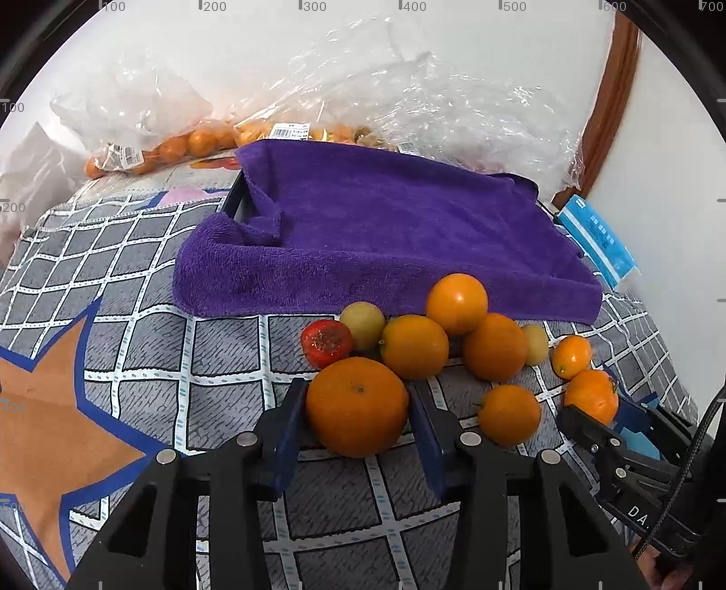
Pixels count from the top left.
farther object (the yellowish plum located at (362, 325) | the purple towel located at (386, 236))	The purple towel
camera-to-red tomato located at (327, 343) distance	124 mm
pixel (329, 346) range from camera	124 mm
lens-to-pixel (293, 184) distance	240 mm
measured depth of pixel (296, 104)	282 mm
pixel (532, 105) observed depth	230 mm
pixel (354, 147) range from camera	264 mm
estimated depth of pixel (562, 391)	150 mm
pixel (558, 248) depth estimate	239 mm
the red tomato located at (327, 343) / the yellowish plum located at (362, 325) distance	20 mm
